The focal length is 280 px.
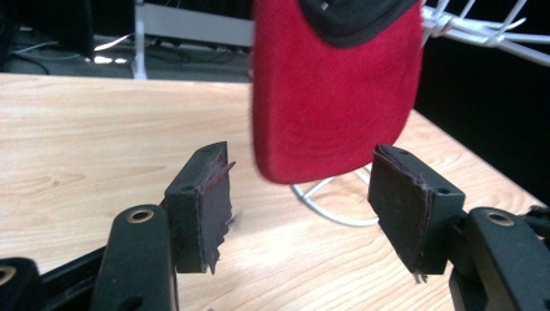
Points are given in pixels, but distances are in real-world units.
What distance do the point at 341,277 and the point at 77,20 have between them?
1553 mm

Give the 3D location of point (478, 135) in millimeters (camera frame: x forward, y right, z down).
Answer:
(1138, 826, -83)

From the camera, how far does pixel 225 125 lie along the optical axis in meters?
0.387

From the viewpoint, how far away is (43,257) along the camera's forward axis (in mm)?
196

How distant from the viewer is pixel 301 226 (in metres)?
0.286

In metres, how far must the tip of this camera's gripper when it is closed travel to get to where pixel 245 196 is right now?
0.190

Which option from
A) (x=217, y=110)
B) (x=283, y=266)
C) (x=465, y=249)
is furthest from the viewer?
(x=217, y=110)

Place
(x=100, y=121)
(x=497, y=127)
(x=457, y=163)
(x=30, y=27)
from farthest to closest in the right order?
(x=30, y=27) > (x=497, y=127) > (x=457, y=163) > (x=100, y=121)

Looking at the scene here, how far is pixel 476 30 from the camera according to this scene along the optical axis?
8.11 inches

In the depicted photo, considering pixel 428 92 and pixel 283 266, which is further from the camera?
pixel 428 92

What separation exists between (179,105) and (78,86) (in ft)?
0.415

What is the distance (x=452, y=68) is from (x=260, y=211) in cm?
128.4

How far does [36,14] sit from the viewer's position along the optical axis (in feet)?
4.559

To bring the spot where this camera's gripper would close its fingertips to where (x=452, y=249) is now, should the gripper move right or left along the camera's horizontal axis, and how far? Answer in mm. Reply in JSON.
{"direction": "right", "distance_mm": 37}

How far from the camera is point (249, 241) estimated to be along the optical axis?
0.255m

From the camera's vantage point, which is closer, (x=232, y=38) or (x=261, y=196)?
(x=261, y=196)

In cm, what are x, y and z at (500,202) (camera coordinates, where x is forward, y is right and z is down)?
(43.8, 35.3, 7.4)

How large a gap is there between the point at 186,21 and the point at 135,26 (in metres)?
0.248

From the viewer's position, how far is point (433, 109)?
4.219ft

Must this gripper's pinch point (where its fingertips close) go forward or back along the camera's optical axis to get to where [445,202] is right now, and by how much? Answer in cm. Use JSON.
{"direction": "back", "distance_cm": 4.2}

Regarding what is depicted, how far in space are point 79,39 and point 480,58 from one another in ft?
5.742

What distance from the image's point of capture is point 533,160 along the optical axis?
3.263 feet

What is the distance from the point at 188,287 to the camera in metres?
0.209

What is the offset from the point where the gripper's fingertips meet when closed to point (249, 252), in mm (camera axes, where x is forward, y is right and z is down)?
(134, -32, 77)

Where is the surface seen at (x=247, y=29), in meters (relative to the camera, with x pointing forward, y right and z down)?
(1.615, -0.162, -0.729)

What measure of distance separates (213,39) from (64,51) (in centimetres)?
80.2

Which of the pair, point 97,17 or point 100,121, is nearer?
point 100,121
